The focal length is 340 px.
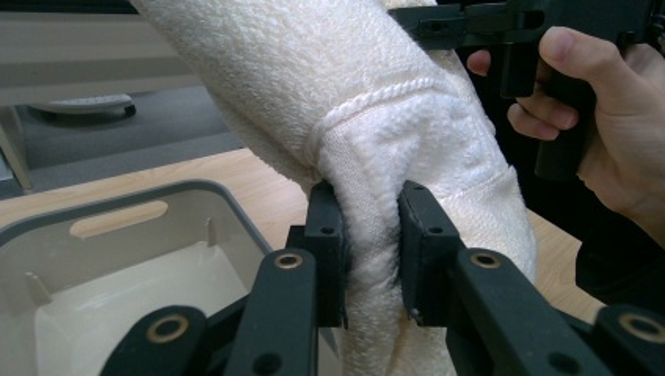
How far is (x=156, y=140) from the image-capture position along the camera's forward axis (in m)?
1.617

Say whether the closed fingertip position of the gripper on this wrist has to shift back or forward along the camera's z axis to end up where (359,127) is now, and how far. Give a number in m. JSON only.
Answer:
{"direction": "back", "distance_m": 0.021}

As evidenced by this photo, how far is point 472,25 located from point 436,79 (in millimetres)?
86

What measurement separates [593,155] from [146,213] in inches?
17.41

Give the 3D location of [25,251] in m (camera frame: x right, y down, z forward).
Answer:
(-0.260, 0.054, 0.286)

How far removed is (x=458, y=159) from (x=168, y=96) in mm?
2202

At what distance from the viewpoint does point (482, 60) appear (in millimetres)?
219

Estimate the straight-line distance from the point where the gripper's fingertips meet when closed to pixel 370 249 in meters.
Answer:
0.024

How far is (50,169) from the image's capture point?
1343 millimetres

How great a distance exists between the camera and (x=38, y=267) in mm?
300

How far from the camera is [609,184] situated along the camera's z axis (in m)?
0.212

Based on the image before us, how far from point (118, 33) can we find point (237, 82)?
1384mm

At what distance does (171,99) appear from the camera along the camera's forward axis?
77.68 inches

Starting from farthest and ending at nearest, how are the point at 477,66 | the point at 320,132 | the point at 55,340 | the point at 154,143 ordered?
1. the point at 154,143
2. the point at 55,340
3. the point at 477,66
4. the point at 320,132

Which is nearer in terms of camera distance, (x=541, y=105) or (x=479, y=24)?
(x=479, y=24)

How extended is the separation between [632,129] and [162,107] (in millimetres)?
2079

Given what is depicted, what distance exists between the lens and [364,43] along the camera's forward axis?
99 millimetres

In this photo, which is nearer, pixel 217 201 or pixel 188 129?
pixel 217 201

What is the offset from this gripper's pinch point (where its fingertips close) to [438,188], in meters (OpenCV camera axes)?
(0.027, -0.007, 0.003)

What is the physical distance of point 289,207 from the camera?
48.2cm

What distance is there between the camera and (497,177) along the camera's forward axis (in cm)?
13.4

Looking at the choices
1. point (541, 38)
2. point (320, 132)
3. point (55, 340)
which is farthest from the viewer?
point (55, 340)

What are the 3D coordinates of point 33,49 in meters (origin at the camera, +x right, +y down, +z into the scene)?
(-0.940, -0.437, 1.063)

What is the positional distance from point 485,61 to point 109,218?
42.8 cm

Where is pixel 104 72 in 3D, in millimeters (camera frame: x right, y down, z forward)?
(-824, -417, 1217)

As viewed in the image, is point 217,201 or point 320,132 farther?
point 217,201

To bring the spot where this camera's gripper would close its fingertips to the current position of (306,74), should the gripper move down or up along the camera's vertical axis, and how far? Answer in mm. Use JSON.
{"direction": "up", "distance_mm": 39}
